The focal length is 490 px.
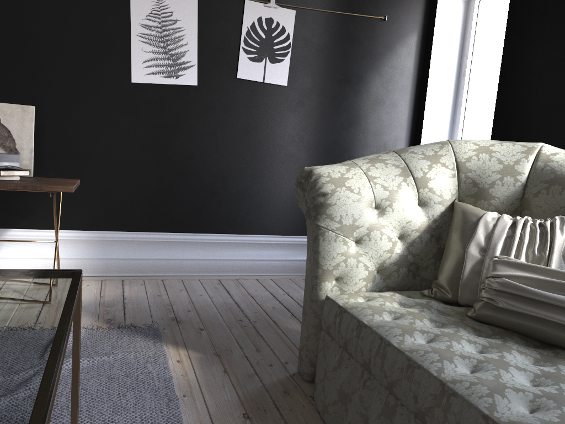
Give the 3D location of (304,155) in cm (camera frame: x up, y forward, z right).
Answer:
(54, 398, 18)

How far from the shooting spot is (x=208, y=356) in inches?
92.4

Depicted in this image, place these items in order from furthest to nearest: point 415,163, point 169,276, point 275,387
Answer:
point 169,276, point 415,163, point 275,387

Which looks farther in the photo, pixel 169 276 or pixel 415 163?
pixel 169 276

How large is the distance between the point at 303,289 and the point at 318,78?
1672 mm

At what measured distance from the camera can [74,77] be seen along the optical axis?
335cm

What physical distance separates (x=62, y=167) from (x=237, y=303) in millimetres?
1562

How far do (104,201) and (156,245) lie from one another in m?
0.49

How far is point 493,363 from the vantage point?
137cm

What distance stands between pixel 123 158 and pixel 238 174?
2.82ft

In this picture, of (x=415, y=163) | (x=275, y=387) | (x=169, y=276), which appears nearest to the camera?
(x=275, y=387)

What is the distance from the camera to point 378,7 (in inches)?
157

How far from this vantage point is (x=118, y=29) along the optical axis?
3394 millimetres

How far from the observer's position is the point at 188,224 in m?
3.76

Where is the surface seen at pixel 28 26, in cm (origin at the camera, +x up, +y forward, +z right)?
(129, 322, -167)

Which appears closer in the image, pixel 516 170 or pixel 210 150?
pixel 516 170

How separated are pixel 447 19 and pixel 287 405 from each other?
352cm

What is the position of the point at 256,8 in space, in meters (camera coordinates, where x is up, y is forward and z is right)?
(1.60, 3.66, -0.19)

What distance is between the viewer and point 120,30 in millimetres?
3399

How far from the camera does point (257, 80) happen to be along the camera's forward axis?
3.74m

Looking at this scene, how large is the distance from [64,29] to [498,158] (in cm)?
285

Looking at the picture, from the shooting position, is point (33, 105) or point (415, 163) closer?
point (415, 163)

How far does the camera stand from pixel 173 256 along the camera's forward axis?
3.74m
